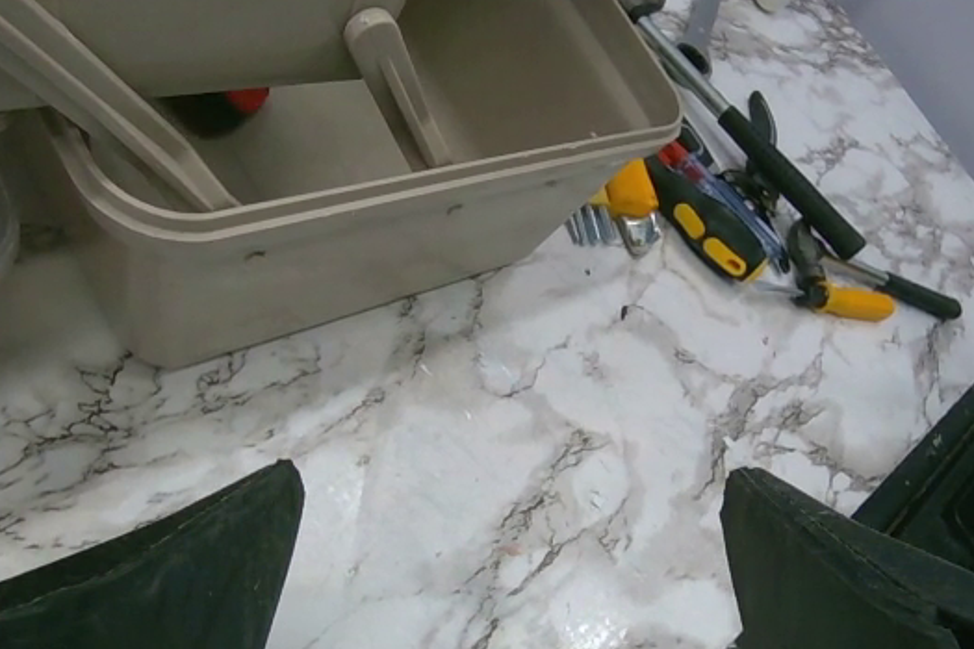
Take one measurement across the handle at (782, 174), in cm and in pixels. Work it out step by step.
True span: about 12.6 cm
Edge pixels: (723, 112), (856, 252)
Apparent span = sqrt((856 - 723)^2 + (252 - 112)^2) = 193 px
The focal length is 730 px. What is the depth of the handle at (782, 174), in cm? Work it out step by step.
Depth = focal length * true span / apparent span = 730 * 12.6 / 193 = 47.7 cm
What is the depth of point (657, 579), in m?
0.321
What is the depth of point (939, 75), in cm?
69.6
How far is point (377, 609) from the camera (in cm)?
25.8
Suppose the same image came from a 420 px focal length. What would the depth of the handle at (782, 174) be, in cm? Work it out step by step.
Depth = focal length * true span / apparent span = 420 * 12.6 / 193 = 27.4 cm
